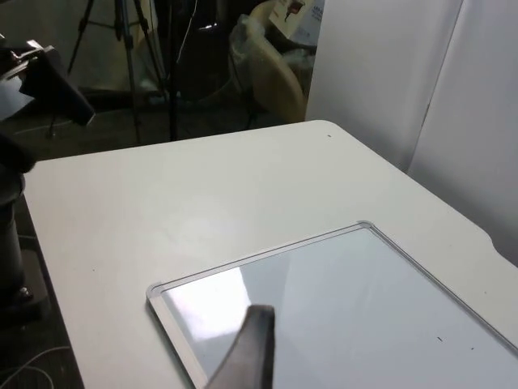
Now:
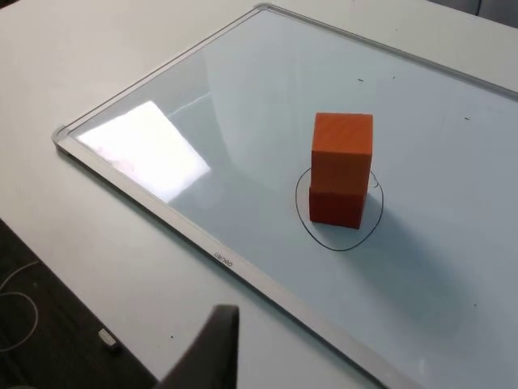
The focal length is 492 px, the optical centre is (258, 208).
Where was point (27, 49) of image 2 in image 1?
[154, 192]
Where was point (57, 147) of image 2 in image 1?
[147, 301]
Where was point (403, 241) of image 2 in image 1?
out of view
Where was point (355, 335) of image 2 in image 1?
out of view
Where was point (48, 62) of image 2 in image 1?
[167, 212]
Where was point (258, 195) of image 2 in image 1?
out of view
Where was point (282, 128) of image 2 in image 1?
[350, 362]
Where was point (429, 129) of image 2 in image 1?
out of view
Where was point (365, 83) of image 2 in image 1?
[442, 344]
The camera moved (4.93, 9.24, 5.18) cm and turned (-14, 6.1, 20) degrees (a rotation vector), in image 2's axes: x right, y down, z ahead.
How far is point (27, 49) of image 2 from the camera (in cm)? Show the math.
In image 1: (154, 192)
Lens distortion: small
Corrected for the turn = (154, 192) rotated by (14, -6.1, -20) degrees = (74, 117)
Shift in y = 117 - 49 = 68 px
Pixels from centre = 117 - 208 = -91 px
Depth = (focal length · move down - pixels from centre · move ahead) / shift = (492 · 9.24 - (-91) · 5.18) / 68 = (4546.08 - (-471.38)) / 68 = 5017.46 / 68 = 73.8 cm
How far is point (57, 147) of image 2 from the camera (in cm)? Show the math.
In image 1: (147, 301)
Lens distortion: small
Corrected for the turn = (147, 301) rotated by (14, -6.1, -20) degrees = (113, 224)
Shift in y = 224 - 147 = 77 px
Pixels from centre = 224 - 208 = 16 px
Depth = (focal length · move down - pixels from centre · move ahead) / shift = (492 · 9.24 - 16 · 5.18) / 77 = (4546.08 - 82.88) / 77 = 4463.2 / 77 = 58.0 cm
